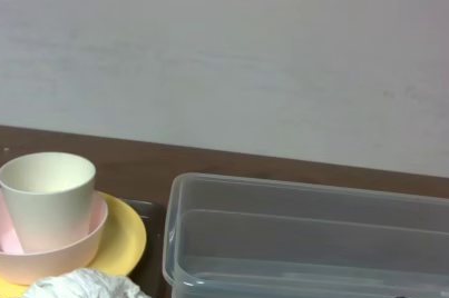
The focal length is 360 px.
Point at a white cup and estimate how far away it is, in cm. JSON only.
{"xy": [45, 179], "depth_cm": 32.2}
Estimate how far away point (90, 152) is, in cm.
55.6
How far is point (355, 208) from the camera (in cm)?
32.3
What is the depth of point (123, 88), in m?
0.57
